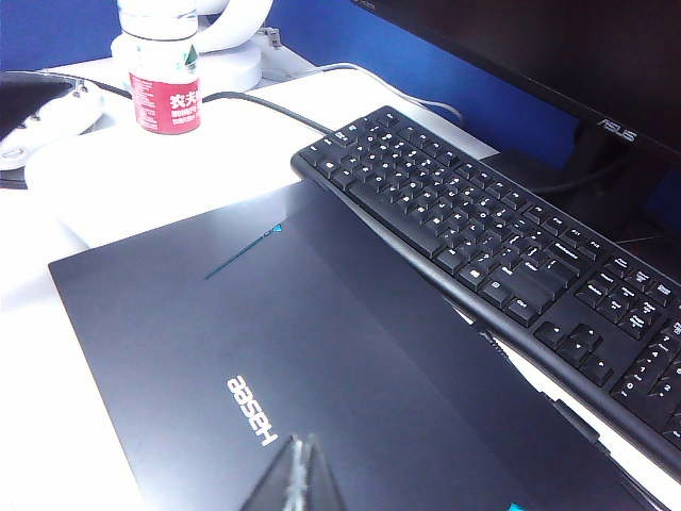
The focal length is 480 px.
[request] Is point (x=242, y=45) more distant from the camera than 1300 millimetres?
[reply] no
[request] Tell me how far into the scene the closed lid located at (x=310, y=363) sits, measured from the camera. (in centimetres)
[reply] 32.0
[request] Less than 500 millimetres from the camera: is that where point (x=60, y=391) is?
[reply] yes
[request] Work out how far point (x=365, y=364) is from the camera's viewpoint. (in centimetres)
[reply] 32.4
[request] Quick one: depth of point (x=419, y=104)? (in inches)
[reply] 26.2
